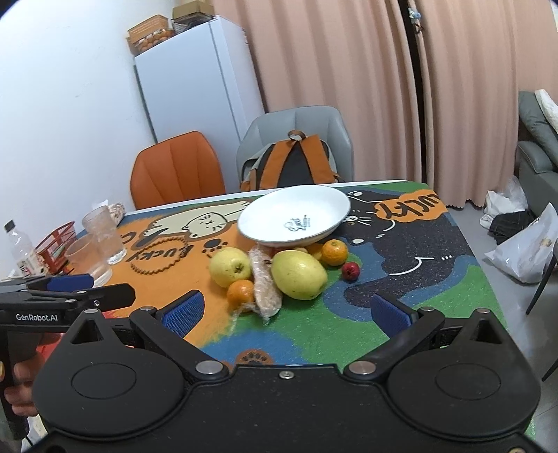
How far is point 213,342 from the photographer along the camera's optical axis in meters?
0.29

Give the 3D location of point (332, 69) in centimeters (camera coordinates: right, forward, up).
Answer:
(27.3, 131.6, 95.4)

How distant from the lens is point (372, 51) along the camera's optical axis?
121.0cm

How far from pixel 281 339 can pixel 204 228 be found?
0.35 metres

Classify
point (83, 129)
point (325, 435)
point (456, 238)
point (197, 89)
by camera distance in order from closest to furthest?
1. point (325, 435)
2. point (456, 238)
3. point (83, 129)
4. point (197, 89)

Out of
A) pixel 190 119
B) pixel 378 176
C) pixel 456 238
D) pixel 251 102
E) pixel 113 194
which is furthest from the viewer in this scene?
pixel 378 176

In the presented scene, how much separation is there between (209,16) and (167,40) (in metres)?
0.26

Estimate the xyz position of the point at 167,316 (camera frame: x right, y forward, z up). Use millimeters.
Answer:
(-49, 95, -36)

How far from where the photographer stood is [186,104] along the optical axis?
1127 mm

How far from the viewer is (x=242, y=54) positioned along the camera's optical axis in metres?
1.18

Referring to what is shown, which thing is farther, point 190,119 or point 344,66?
point 344,66

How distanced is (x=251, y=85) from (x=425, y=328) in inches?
60.47

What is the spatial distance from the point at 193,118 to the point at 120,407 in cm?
135.1

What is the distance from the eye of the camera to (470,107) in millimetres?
1220

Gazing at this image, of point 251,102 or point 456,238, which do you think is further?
point 251,102

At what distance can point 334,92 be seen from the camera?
1.40 meters

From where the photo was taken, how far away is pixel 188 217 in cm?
63.7

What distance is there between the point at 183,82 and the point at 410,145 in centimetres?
137.5

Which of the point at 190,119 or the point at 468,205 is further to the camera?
the point at 468,205

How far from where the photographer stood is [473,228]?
143.2cm

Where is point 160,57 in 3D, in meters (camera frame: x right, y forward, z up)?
(-0.638, 0.991, 0.877)

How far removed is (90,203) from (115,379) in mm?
1139

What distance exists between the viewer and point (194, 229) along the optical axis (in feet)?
1.86
